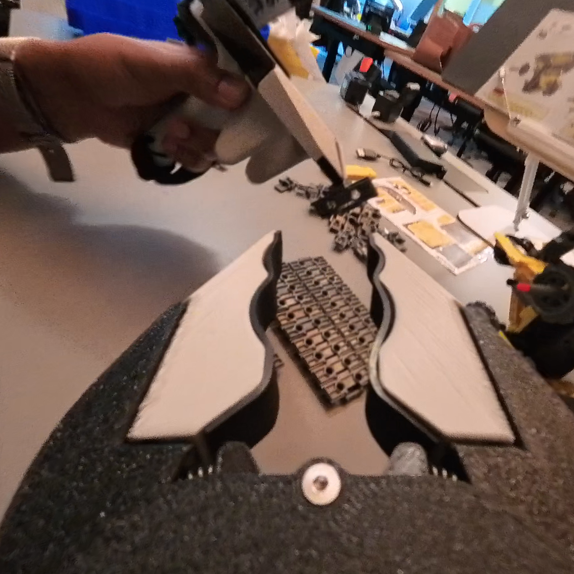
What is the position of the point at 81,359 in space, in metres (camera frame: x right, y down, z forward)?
(-0.106, 0.037, 0.197)

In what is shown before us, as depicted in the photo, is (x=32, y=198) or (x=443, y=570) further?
(x=32, y=198)

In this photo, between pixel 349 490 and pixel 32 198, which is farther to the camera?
pixel 32 198

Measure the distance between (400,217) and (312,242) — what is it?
0.159 m

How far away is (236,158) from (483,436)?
180 millimetres

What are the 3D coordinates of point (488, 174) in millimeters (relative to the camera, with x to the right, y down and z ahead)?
(1545, -869, 2354)

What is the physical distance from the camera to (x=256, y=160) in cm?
22.0

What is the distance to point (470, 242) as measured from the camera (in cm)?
42.0

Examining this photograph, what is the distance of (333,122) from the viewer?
63.1 cm

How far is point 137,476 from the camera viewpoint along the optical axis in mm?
62

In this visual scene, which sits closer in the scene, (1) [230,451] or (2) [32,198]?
(1) [230,451]

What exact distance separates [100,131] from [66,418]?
0.766ft

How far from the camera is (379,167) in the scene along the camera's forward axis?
528 mm

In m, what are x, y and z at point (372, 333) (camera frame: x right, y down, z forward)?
(0.066, 0.034, 0.250)

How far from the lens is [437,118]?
154.68 inches

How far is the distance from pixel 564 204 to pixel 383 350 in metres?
4.384

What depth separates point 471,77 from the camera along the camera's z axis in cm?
43.5

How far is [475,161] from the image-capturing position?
2853 millimetres

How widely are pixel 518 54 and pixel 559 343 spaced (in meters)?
0.397

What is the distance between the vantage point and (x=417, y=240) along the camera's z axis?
385 millimetres

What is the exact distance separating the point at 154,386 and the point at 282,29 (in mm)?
959
